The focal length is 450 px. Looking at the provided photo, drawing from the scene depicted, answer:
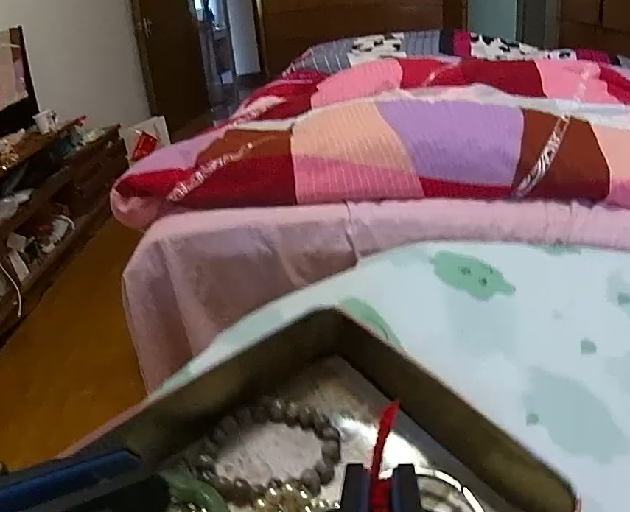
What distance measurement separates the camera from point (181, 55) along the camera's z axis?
3.378 metres

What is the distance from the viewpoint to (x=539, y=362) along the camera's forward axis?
22.6 cm

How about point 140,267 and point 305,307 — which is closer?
point 305,307

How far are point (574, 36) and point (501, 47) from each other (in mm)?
1348

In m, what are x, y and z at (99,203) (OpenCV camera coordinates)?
(-1.021, -0.295, 1.985)

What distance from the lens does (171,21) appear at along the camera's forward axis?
10.373ft

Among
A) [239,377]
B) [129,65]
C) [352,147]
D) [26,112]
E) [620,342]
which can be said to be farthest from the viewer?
[129,65]

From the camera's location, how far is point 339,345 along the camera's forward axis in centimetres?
22.4

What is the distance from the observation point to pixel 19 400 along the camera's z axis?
1.094 m

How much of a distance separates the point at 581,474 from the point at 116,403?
112.4cm

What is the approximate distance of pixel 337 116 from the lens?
80.2 centimetres

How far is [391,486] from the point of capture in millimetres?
98

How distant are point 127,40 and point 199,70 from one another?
1015 mm

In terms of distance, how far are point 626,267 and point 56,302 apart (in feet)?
5.689

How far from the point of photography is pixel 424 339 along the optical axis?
0.250 m

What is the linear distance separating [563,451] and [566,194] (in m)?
0.640

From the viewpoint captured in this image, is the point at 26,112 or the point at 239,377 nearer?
the point at 239,377

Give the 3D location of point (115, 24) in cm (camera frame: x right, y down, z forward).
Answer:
(-134.7, -161.9, 253.9)

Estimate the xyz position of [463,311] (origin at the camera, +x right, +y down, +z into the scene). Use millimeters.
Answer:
(90, 33, 265)

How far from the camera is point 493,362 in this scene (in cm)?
23.1

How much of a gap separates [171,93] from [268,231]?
120.30 inches

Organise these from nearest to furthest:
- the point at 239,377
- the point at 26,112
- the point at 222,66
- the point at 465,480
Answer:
the point at 465,480 → the point at 239,377 → the point at 26,112 → the point at 222,66
